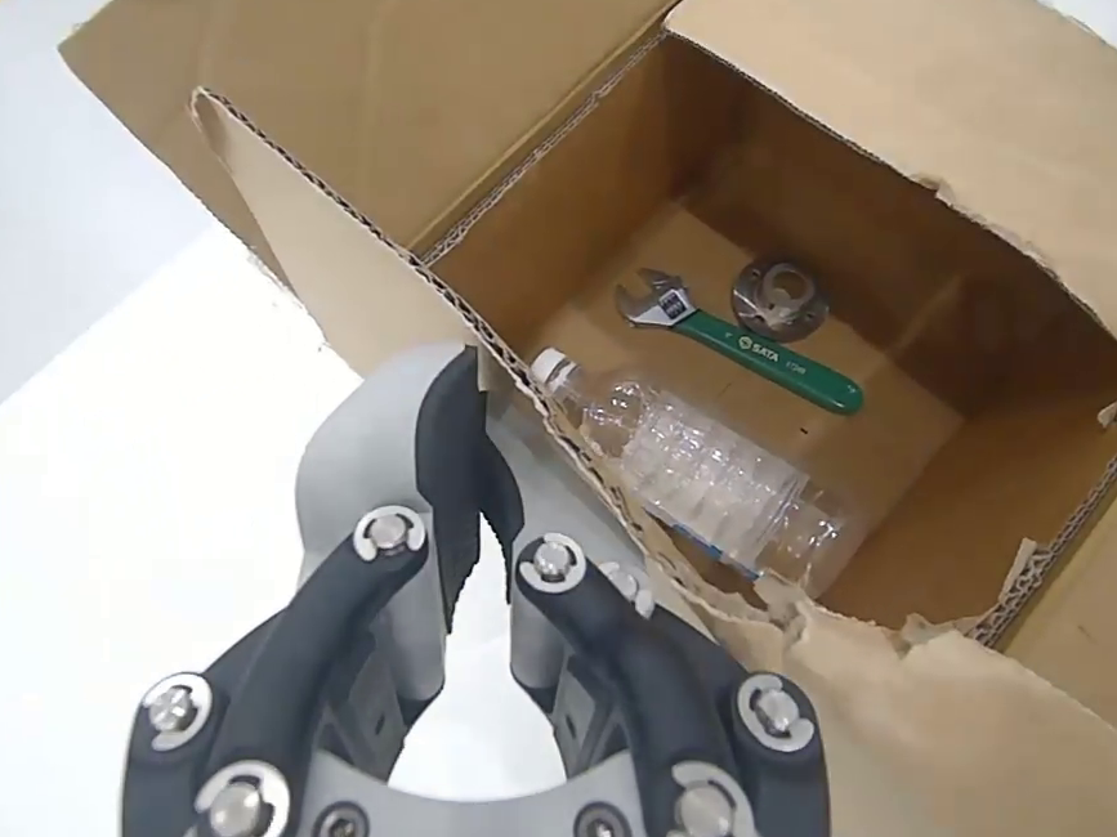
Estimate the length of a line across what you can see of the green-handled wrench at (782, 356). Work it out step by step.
True size ≈ 13.7 cm
Edges: (642, 294), (862, 391)
Size in pixels = √((862 − 642)² + (391 − 294)²) = 240 px
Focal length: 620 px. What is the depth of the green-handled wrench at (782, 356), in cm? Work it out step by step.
Depth = focal length × true size / size in pixels = 620 × 13.7 / 240 = 35.4 cm
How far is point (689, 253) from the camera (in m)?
0.393
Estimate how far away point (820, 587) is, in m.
0.315
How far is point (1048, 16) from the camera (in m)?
0.230
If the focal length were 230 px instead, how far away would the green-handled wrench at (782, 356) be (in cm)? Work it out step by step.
Depth = focal length × true size / size in pixels = 230 × 13.7 / 240 = 13.1 cm
